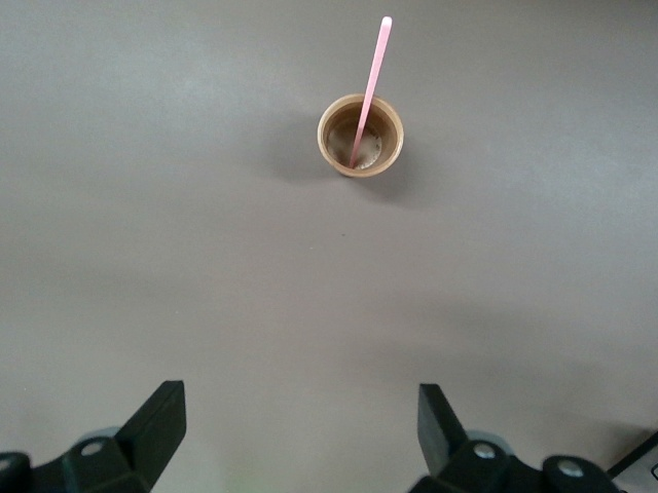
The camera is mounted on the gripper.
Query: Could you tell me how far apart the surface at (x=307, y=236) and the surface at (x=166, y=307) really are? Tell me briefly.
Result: The real-world distance between the surface at (x=307, y=236) and the surface at (x=166, y=307) is approximately 22.8 centimetres.
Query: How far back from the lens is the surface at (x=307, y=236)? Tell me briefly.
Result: The estimated depth of the surface at (x=307, y=236) from the camera is 53.6 centimetres.
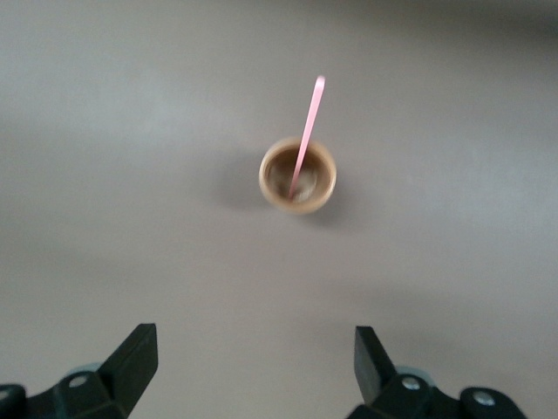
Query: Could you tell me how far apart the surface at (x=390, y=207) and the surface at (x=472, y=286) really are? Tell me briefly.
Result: The real-world distance between the surface at (x=390, y=207) and the surface at (x=472, y=286) is approximately 17.5 centimetres.
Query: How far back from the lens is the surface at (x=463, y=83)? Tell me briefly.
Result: The estimated depth of the surface at (x=463, y=83) from the camera is 48.0 centimetres.
